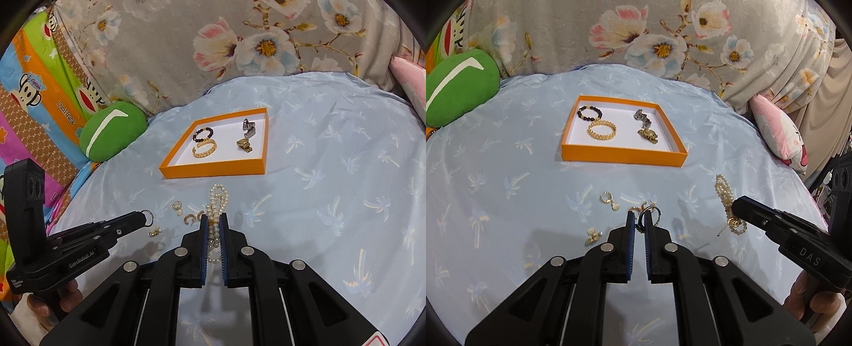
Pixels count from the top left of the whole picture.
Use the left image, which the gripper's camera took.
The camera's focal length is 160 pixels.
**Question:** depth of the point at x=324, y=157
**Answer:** 229 millimetres.

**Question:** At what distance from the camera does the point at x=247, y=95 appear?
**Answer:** 466 millimetres.

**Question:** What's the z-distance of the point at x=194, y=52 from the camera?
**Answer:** 458 millimetres.

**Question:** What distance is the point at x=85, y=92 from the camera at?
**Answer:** 560 millimetres.

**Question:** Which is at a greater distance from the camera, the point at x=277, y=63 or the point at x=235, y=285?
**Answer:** The point at x=277, y=63.

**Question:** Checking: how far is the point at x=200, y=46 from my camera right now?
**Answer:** 431 millimetres.

